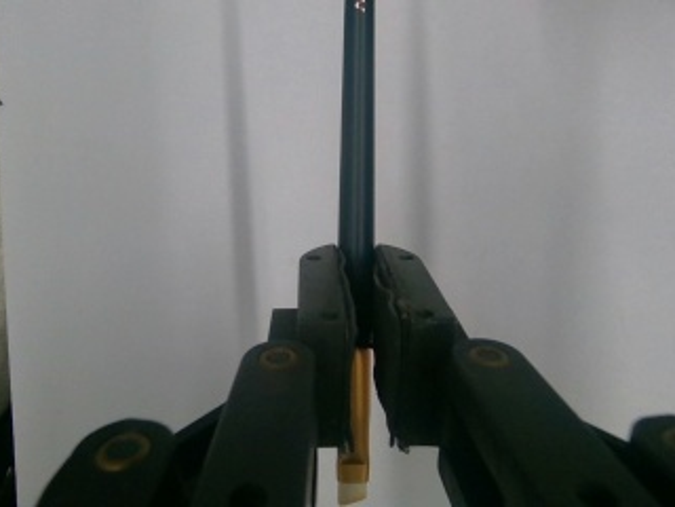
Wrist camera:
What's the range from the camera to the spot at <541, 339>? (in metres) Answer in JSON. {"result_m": 0.185}
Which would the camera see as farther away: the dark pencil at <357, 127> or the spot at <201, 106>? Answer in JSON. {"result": "spot at <201, 106>"}
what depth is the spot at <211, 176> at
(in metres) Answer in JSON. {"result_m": 0.181}
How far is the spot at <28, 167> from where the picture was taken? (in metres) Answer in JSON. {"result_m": 0.179}
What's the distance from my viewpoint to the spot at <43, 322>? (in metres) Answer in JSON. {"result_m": 0.179}
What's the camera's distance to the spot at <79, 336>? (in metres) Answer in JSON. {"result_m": 0.180}
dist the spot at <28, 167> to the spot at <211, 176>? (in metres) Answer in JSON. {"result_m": 0.075}
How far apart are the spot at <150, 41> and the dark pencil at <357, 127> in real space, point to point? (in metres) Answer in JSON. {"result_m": 0.138}
